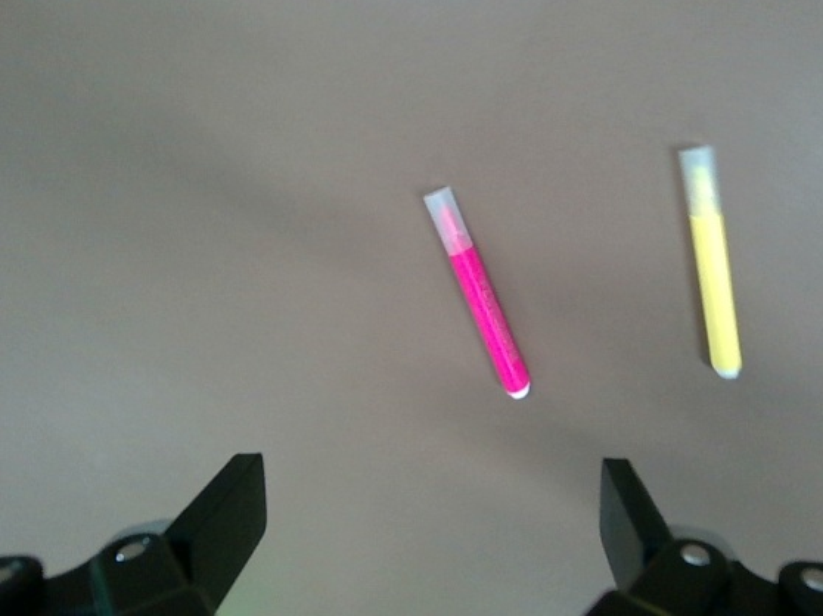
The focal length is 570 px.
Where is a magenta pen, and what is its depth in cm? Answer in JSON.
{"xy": [440, 202], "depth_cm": 31.0}
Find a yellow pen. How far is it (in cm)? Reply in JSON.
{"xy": [699, 174], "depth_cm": 29.3}
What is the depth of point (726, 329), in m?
0.315
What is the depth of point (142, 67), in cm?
31.0
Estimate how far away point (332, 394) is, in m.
0.362
